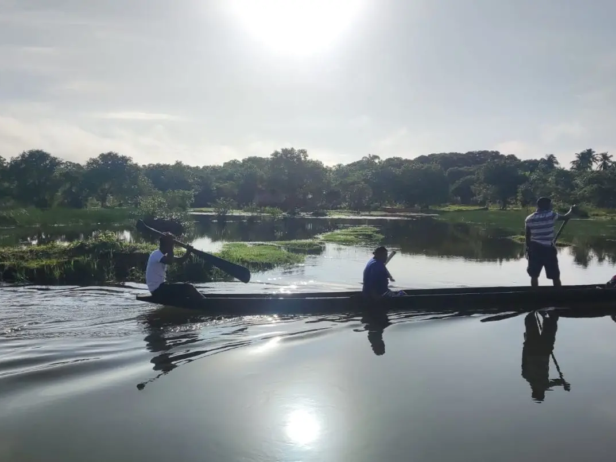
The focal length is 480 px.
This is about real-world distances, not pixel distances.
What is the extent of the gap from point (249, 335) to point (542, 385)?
4.55m

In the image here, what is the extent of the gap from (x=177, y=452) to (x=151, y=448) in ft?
0.89

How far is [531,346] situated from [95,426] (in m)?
6.76

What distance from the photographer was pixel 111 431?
16.0 ft

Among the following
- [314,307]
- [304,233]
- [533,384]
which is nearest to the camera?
[533,384]

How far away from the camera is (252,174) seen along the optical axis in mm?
74712

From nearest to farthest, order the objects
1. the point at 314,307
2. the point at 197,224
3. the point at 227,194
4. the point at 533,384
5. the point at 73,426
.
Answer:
the point at 73,426 < the point at 533,384 < the point at 314,307 < the point at 197,224 < the point at 227,194

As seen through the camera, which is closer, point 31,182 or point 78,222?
point 78,222

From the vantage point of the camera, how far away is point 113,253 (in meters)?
14.4

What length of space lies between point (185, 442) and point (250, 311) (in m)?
4.85

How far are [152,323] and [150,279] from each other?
0.84m

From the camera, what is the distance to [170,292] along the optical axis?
30.2 ft

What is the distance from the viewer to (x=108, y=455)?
4425 millimetres

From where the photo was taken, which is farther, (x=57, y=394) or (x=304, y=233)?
(x=304, y=233)

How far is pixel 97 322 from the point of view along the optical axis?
344 inches

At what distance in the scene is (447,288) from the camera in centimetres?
1174

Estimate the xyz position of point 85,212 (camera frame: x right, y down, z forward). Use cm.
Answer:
(-2080, -177, 4396)

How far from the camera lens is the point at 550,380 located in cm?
660

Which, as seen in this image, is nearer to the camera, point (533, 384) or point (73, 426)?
point (73, 426)

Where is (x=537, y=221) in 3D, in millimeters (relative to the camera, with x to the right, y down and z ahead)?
(5014, -213, 10668)

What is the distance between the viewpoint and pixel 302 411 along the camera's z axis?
17.7 ft

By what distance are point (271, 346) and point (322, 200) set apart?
72.5 meters

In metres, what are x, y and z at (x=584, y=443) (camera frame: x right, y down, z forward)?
(2.77, 2.14, 4.92)
